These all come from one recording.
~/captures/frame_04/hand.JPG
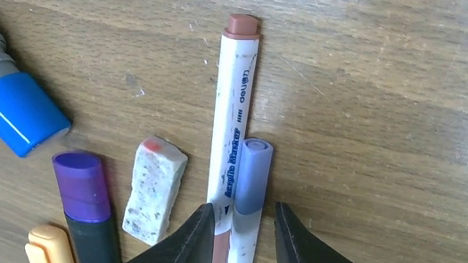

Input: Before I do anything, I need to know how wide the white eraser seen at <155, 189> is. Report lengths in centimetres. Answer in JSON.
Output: {"answer_cm": 2.2}
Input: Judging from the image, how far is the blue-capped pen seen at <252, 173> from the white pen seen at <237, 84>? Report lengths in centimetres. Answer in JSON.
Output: {"answer_cm": 3.5}
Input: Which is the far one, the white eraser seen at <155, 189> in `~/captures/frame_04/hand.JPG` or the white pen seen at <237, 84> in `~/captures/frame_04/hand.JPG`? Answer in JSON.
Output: {"answer": "white eraser"}
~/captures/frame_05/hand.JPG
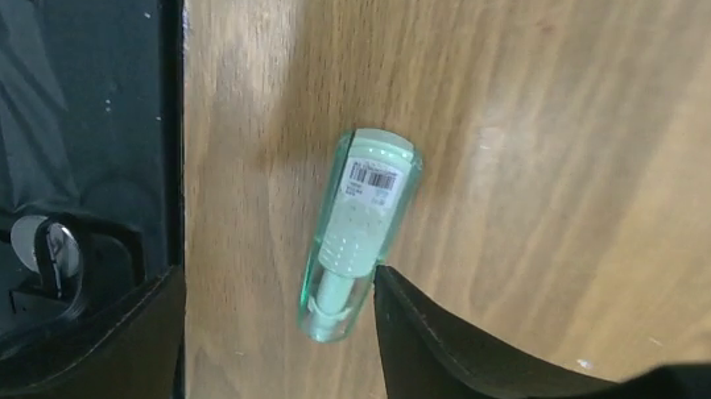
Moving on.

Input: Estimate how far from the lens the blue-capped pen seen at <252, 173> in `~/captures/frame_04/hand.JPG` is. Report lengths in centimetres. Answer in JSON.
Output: {"answer_cm": 13.8}
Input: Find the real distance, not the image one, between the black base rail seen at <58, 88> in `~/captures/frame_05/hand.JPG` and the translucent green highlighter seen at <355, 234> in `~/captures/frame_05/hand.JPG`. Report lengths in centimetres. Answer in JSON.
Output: {"answer_cm": 11.2}
